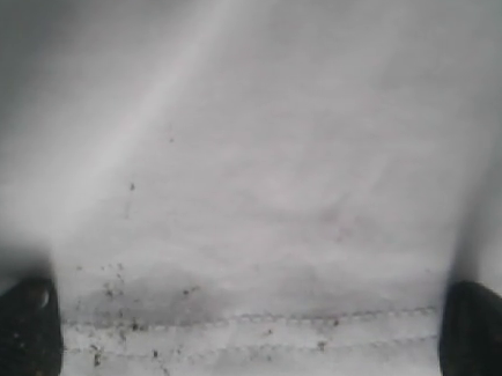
**Estimate the distance from the camera to the hem seen at [264, 332]. In inches, please.**
4.5

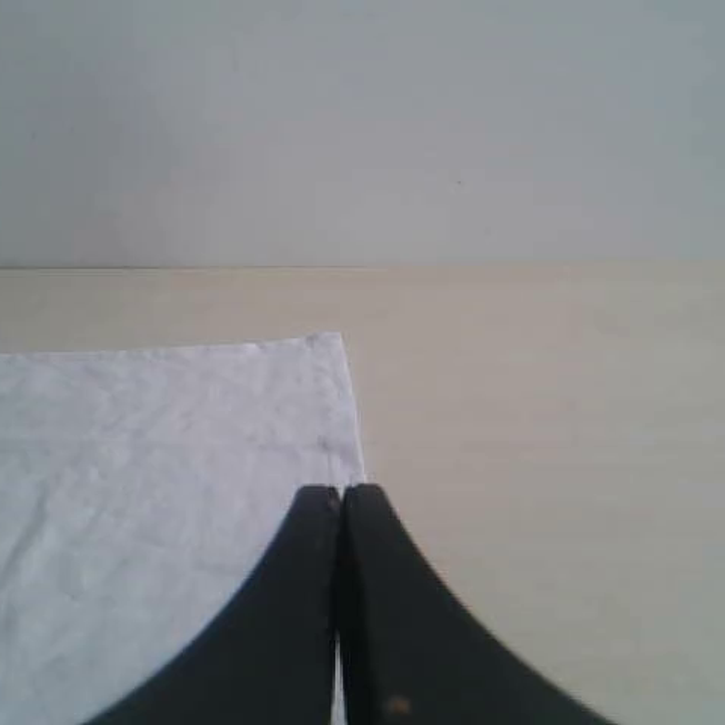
**Estimate the distance from the camera to the shirt seen at [85, 484]. In inches, please.**
16.1

